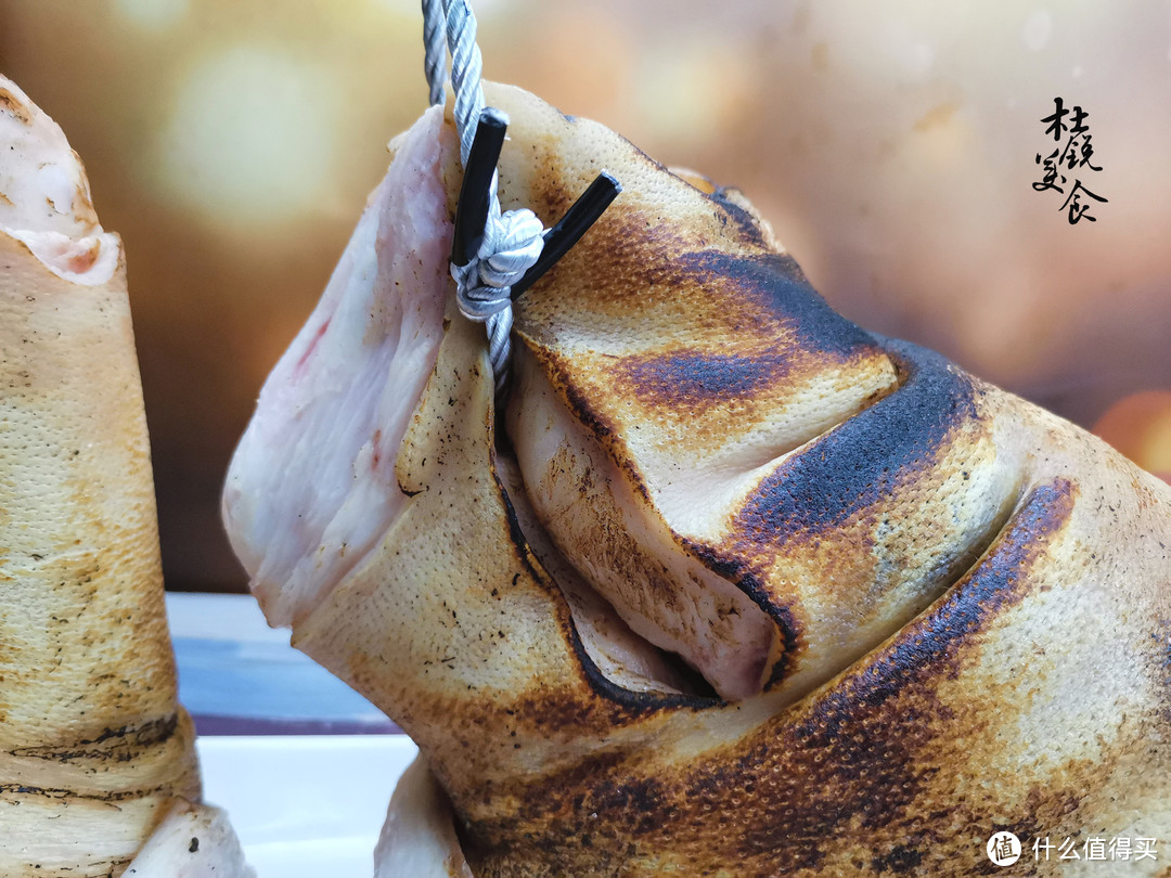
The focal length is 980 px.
Q: Estimate the physical length of the wire knot at pixel (x=498, y=263) from the picture. Report lengths in centimetres.
A: 1.9
